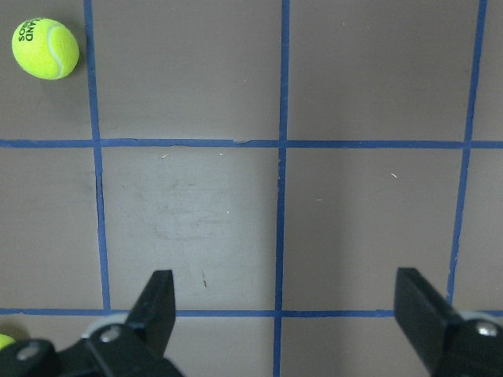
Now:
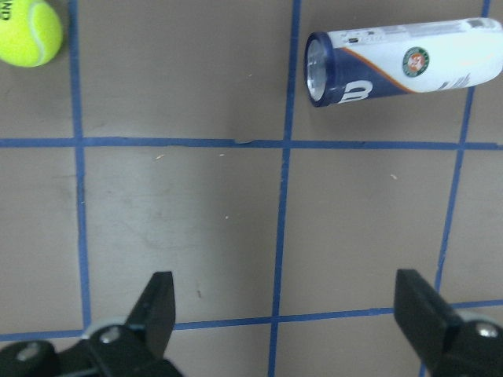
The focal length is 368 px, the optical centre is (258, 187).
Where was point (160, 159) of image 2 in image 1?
[166, 157]
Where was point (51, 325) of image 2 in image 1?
[76, 304]
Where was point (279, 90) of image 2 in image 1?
[274, 92]
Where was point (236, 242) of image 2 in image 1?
[237, 236]
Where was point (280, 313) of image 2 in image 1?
[283, 308]
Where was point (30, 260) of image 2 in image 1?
[58, 245]
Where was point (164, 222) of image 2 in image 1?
[171, 215]
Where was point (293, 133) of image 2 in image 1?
[288, 134]
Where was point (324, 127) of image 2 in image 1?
[319, 127]
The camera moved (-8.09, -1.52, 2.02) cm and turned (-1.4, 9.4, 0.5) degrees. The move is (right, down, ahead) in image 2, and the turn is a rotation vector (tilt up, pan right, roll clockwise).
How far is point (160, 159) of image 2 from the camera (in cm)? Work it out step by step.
In image 1: (166, 157)
Lens distortion: small
Without the rotation = (166, 157) rotated by (1.4, -9.4, -0.5) degrees = (98, 147)
Disparity in x = 98 - 160 = -62 px
Pixels from centre = 98 - 258 = -160 px
Depth = (focal length × move right - pixels from centre × move ahead) / disparity = (368 × (-8.09) - (-160) × 2.02) / (-62) = (-2977.12 - (-323.2)) / (-62) = -2653.92 / (-62) = 42.8 cm
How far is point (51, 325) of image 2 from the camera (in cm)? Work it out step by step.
In image 1: (76, 304)
Lens distortion: small
Without the rotation = (76, 304) rotated by (1.4, -9.4, -0.5) degrees = (-4, 308)
Disparity in x = -4 - 51 = -55 px
Pixels from centre = -4 - 258 = -262 px
Depth = (focal length × move right - pixels from centre × move ahead) / disparity = (368 × (-8.09) - (-262) × 2.02) / (-55) = (-2977.12 - (-529.24)) / (-55) = -2447.88 / (-55) = 44.5 cm
